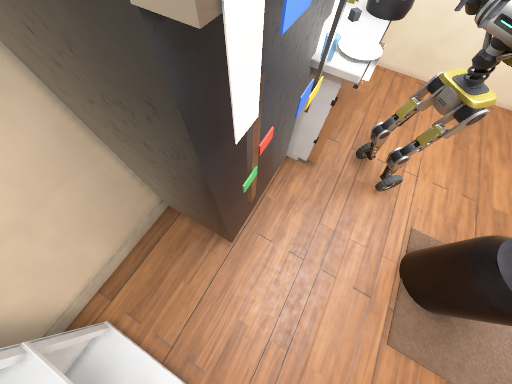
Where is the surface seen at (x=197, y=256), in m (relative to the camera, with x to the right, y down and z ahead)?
(-0.442, 0.487, 1.465)

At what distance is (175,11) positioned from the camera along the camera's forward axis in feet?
0.69

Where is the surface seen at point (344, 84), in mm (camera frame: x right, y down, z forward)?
(528, -641, 1156)

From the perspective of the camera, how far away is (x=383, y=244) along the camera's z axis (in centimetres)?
155.2

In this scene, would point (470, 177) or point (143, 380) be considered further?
point (470, 177)

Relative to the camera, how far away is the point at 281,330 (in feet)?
4.21

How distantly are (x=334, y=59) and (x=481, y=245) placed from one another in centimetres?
124.5

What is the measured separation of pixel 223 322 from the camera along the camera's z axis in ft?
4.23

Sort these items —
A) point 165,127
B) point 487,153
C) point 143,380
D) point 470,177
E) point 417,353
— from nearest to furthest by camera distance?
1. point 165,127
2. point 143,380
3. point 417,353
4. point 470,177
5. point 487,153

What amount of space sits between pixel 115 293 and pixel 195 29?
5.443 ft

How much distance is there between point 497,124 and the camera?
2.18 meters

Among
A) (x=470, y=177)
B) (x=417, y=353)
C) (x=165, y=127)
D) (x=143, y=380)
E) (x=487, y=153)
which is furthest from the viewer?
(x=487, y=153)

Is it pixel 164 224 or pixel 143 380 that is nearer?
pixel 143 380

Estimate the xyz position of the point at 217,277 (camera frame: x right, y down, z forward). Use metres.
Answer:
(-0.279, 0.620, 1.407)

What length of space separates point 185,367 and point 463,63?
12.708 feet

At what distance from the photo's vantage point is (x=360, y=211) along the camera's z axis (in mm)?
1669

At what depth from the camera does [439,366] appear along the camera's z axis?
3.990 ft

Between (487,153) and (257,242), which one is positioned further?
(487,153)

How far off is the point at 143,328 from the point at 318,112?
6.085 feet

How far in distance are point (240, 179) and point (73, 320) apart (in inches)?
58.12

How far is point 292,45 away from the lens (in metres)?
0.72

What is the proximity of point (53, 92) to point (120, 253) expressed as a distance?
3.522 feet

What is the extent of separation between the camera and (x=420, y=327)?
1303mm
